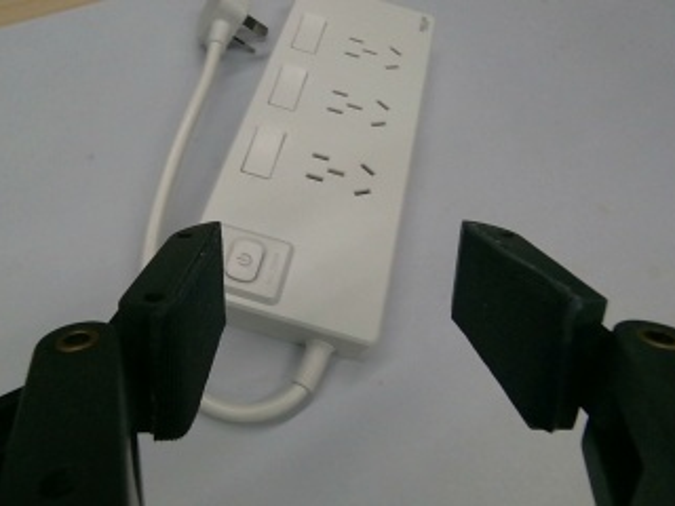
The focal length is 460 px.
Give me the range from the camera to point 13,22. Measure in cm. 27.9 centimeters
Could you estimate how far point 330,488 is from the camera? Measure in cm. 17.9 centimeters
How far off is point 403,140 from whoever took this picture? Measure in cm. 23.3 centimeters
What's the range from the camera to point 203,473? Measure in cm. 17.3 centimeters
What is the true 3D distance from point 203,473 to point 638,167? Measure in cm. 29.8 centimeters
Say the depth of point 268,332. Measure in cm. 19.5 centimeters
